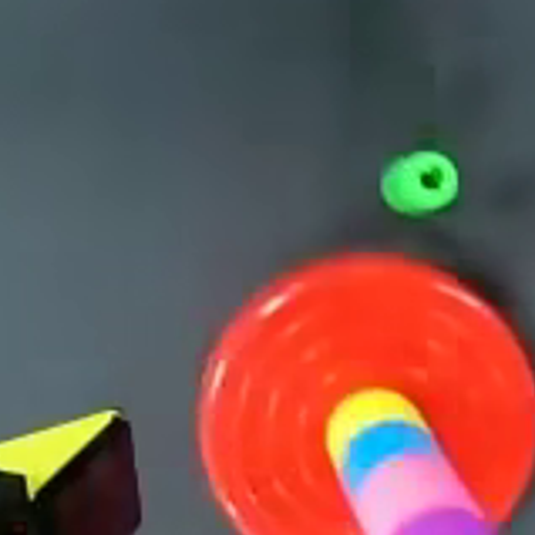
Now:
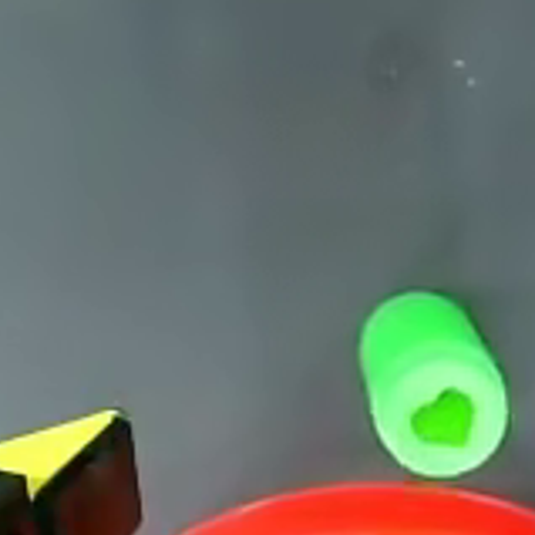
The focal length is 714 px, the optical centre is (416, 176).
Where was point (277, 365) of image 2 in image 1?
[349, 188]
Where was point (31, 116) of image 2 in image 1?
[235, 55]
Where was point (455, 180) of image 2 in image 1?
[441, 110]
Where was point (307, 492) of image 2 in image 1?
[355, 258]
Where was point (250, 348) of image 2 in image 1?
[336, 179]
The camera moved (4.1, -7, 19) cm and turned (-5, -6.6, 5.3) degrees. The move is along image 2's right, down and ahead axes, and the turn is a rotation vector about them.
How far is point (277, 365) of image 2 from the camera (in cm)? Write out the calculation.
In image 1: (349, 188)
Lens distortion: too large to triangulate
Estimated depth ≈ 16.8 cm
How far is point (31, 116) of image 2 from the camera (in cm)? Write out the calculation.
In image 1: (235, 55)
Lens distortion: too large to triangulate
Estimated depth ≈ 16.3 cm
